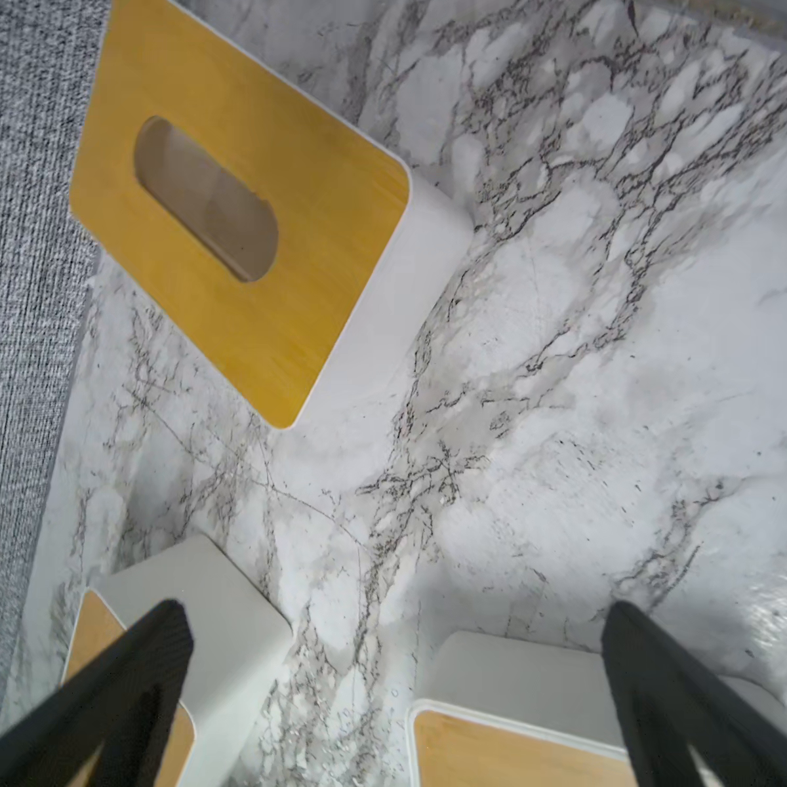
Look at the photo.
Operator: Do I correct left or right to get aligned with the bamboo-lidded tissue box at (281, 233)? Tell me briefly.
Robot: Should be left.
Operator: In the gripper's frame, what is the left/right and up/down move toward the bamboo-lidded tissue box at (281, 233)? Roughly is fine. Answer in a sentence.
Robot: The gripper should go 0.05m to the left and 0.05m up.
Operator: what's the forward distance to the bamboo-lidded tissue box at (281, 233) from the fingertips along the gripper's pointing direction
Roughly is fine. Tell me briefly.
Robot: The bamboo-lidded tissue box at (281, 233): 0.14m.
